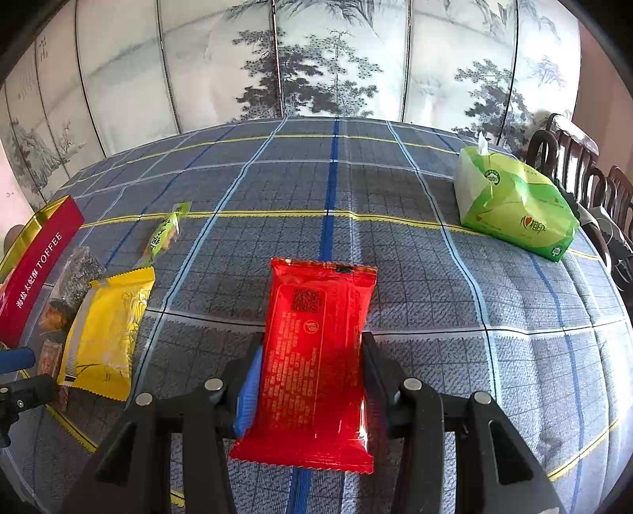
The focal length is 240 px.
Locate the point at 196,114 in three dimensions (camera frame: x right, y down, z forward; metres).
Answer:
(-0.490, -0.678, 0.784)

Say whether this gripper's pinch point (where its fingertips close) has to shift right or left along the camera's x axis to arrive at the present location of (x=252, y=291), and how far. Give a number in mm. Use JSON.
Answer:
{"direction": "left", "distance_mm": 39}

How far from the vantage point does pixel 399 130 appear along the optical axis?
374 mm

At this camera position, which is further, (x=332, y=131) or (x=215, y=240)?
(x=332, y=131)

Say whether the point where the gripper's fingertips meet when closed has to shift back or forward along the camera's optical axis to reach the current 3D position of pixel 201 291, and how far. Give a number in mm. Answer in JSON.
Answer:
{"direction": "forward", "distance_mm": 23}

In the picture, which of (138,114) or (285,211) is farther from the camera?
(138,114)

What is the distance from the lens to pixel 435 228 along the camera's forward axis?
0.19 meters

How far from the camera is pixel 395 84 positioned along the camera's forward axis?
0.69 m

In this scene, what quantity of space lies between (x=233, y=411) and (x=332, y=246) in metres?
0.13

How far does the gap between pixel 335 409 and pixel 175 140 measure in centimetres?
56.1

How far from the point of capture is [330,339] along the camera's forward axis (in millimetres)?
107

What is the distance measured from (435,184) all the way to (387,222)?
110 mm

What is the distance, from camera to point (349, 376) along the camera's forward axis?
9.7cm

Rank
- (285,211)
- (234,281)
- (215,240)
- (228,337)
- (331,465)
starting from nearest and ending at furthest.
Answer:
(331,465), (228,337), (234,281), (215,240), (285,211)

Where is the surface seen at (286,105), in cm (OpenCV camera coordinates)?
(-9.7, -63.6, 75.7)

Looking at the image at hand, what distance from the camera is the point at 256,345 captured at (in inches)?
3.92

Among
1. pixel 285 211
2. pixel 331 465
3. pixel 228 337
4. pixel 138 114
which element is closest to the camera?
pixel 331 465

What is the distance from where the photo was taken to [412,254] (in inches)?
6.58

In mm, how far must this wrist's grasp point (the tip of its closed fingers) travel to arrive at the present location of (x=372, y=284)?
44

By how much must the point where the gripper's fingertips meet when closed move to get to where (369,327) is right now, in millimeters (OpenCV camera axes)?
(31, -7, 1)

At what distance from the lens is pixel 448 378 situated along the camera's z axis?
0.347 feet

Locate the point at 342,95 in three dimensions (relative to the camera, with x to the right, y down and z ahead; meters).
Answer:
(0.114, -0.672, 0.736)

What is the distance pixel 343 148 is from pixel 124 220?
0.976 ft

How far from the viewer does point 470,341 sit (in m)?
0.12

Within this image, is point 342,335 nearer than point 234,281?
Yes

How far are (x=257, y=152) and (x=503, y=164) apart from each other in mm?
300

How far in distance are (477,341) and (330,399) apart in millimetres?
96
